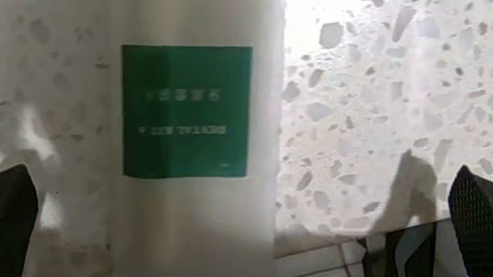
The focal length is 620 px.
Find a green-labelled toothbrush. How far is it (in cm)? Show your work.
Location: (185, 111)
Edge pixels: (118, 134), (277, 136)
Apparent size = √((277 − 118)² + (136 − 134)²) = 159 px
Actual size ≈ 3.5 cm
Distance = focal length × actual size ÷ apparent size = 620 × 3.5 ÷ 159 = 13.6 cm
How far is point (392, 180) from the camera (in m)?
0.146
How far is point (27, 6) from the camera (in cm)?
13.7
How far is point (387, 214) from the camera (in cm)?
14.9
